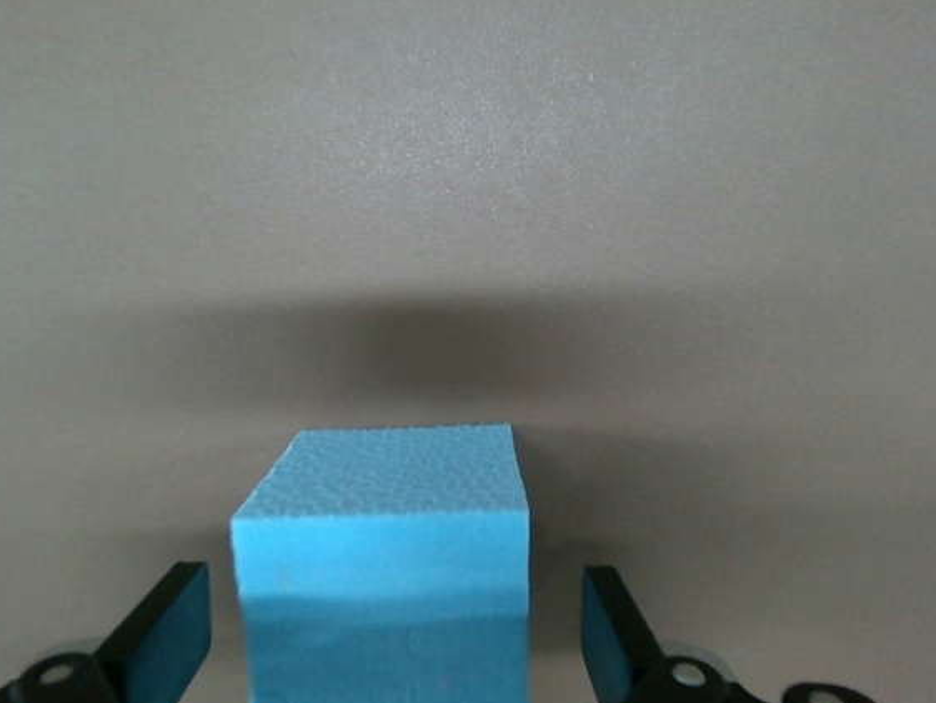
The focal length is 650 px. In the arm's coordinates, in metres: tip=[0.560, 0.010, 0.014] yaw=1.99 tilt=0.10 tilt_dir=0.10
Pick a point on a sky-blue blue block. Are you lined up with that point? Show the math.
Sky-blue blue block: at (383, 540)
Where the gripper would land: (397, 579)
Gap right in the picture ≈ 0.002 m
Gap up in the picture ≈ 0.032 m
Picture right, in the arm's axes = (cos(yaw), sin(yaw)) = (cos(1.99), sin(1.99)) = (-0.407, 0.913)
Picture up, in the arm's axes = (-sin(yaw), cos(yaw)) = (-0.913, -0.407)
Move = gap right × picture right + gap up × picture up = 0.002 × (-0.407, 0.913) + 0.032 × (-0.913, -0.407) = (-0.030, -0.011) m
Goal = tip + move = (0.560, 0.010) + (-0.030, -0.011) = (0.530, -0.001) m
Distance to move = √((-0.030)² + (-0.011)²) = 0.032 m
Lined up (within 0.02 m)? 0.032 ≥ 0.02, so no
